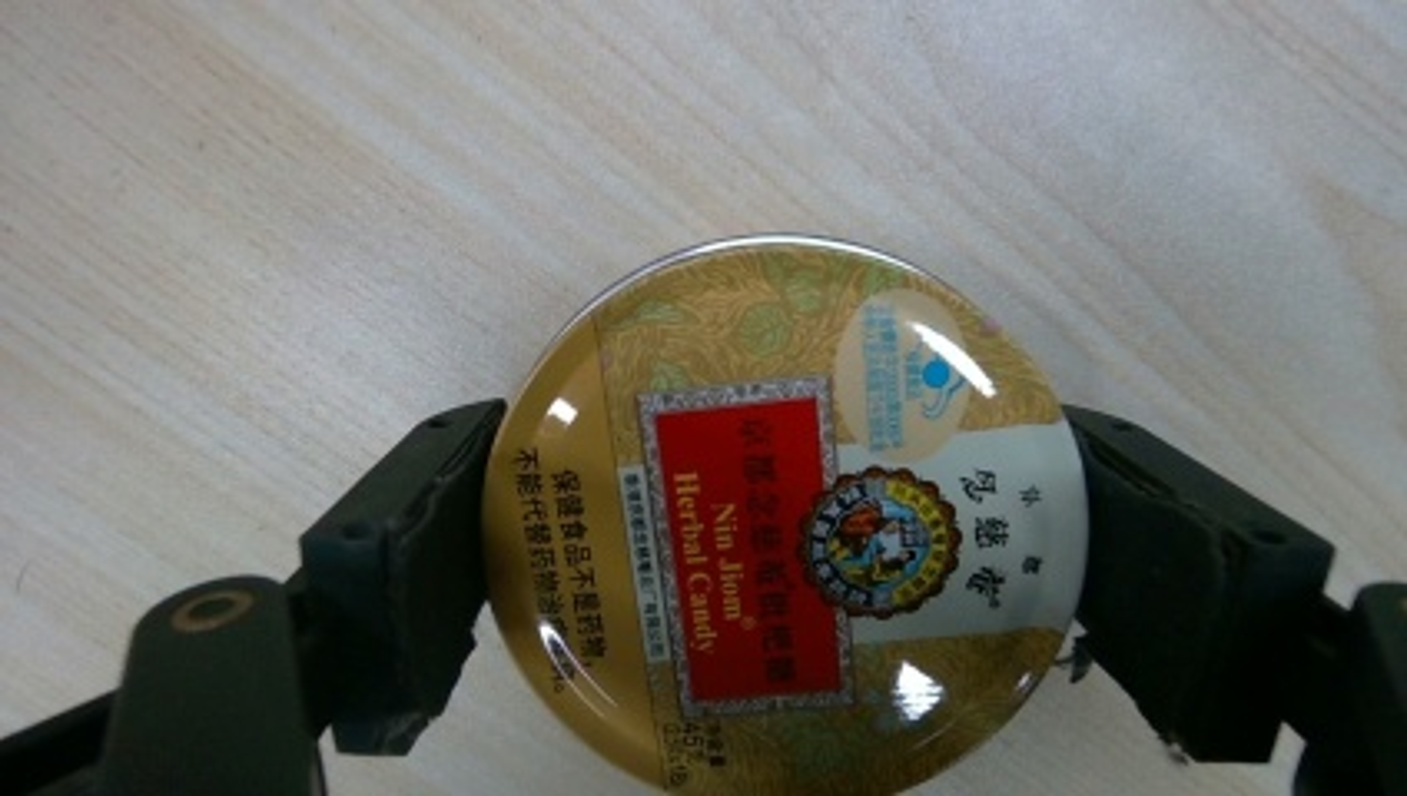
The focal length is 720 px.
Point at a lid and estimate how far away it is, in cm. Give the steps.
Pixel: (784, 495)
Edge pixels: (486, 514), (1083, 514)
Apparent span = 1083 - 486 = 597 px
Real span ≈ 5.9 cm
Distance from the camera = focal length · real span / apparent span = 720 · 5.9 / 597 = 7.1 cm
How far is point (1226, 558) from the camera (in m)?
0.060
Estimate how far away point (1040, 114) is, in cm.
9.4
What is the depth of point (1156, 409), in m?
0.101
